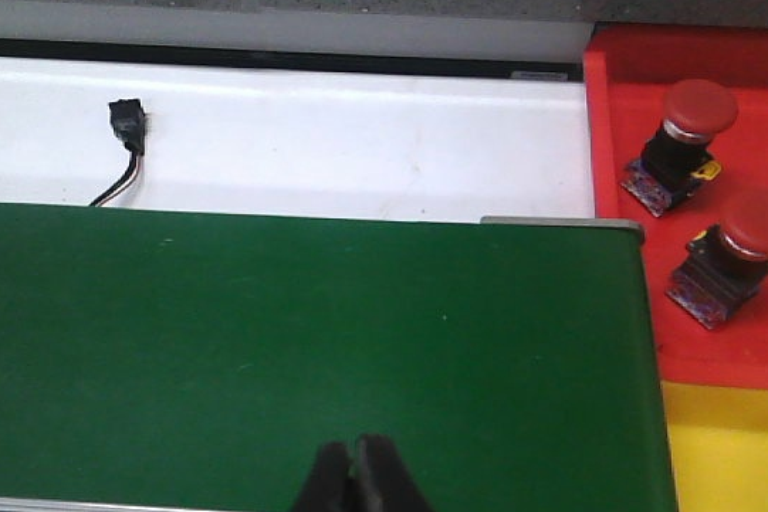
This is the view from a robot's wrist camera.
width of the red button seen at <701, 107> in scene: 4 centimetres
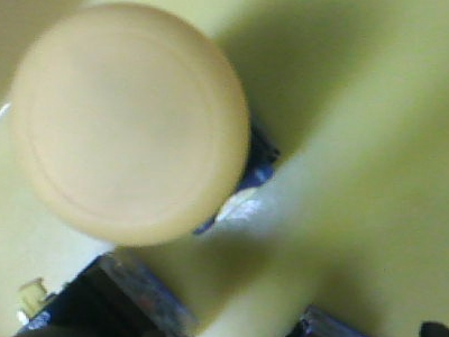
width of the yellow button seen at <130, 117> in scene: 4 centimetres
